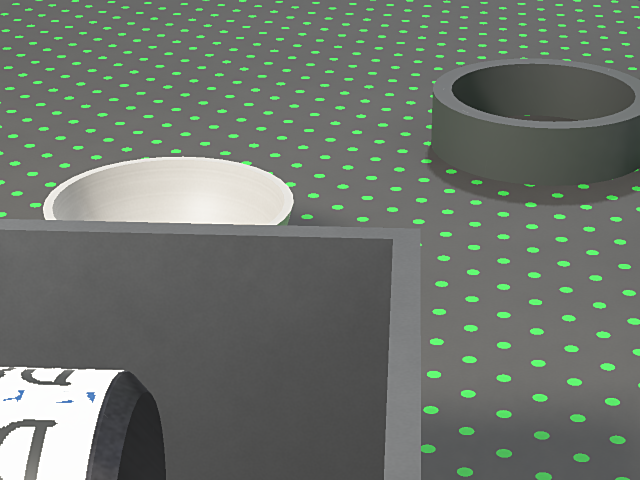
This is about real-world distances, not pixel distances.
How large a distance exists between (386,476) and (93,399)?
6.0 centimetres

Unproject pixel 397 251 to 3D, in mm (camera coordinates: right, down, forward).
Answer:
(18, 3, 348)

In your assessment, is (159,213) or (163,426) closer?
(163,426)

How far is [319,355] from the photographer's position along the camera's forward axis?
0.369 metres

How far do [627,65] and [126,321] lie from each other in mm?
425

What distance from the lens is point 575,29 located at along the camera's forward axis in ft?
2.578

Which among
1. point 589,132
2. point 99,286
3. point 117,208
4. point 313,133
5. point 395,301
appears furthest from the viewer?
point 313,133

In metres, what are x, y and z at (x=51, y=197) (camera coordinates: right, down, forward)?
(-0.090, -0.014, 0.495)

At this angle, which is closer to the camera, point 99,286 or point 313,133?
point 99,286

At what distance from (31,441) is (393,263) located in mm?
104

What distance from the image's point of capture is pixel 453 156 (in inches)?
23.70

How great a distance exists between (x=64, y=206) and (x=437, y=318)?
0.132 meters

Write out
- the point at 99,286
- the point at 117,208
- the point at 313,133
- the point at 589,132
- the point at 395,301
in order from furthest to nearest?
the point at 313,133, the point at 589,132, the point at 117,208, the point at 99,286, the point at 395,301

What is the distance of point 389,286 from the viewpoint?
1.180ft

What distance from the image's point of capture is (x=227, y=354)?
14.57 inches

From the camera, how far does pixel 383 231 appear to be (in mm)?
358

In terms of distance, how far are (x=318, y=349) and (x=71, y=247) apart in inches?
2.59

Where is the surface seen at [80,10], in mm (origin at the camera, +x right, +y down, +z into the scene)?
(-133, -127, 821)

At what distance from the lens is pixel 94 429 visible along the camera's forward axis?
0.274m

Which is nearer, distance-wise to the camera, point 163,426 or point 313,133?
point 163,426

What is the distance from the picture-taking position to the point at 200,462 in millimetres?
384

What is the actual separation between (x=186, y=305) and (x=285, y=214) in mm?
121

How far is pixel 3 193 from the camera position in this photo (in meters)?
0.578
